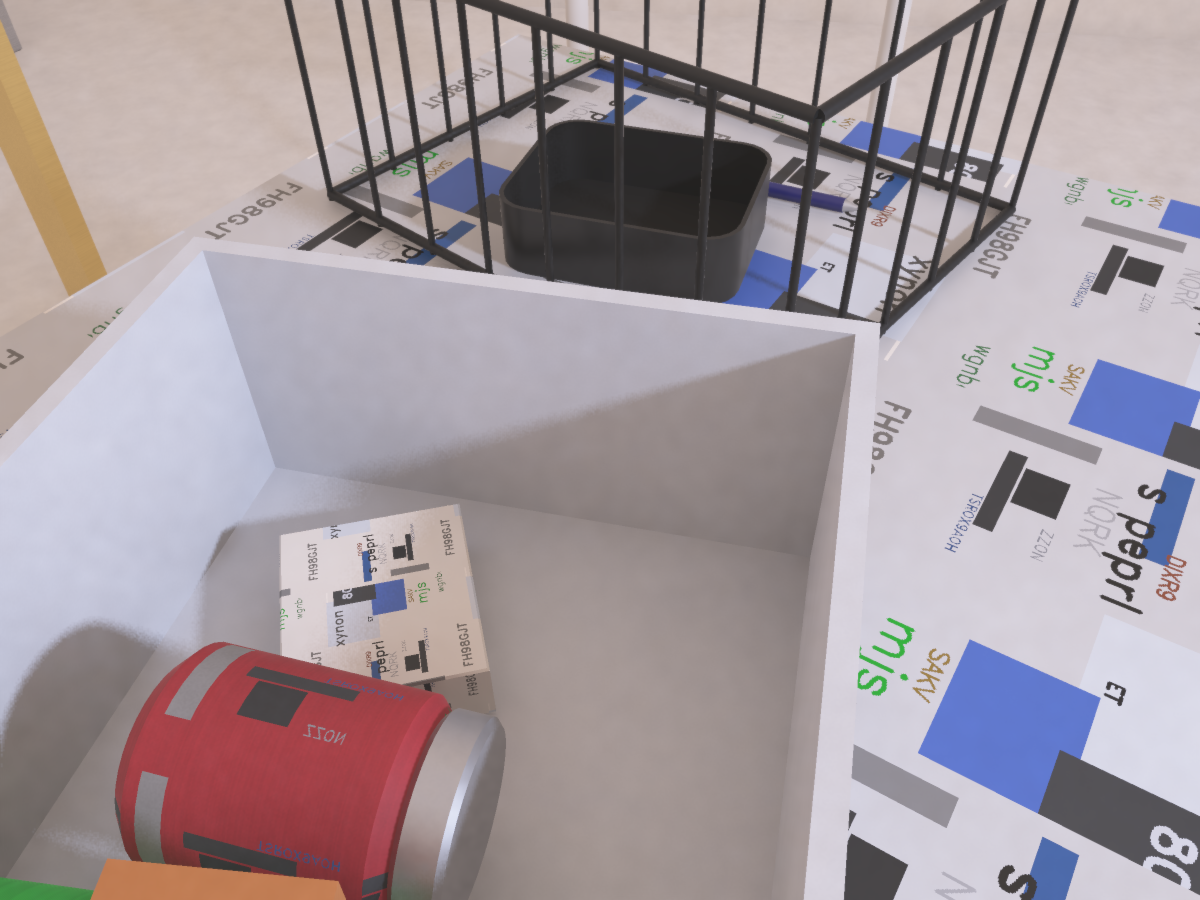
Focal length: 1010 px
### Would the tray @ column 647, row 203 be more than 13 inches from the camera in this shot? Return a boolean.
true

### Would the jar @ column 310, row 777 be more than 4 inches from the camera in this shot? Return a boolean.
true

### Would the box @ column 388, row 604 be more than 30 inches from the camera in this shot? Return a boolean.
false

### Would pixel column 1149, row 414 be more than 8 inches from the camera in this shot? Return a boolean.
true

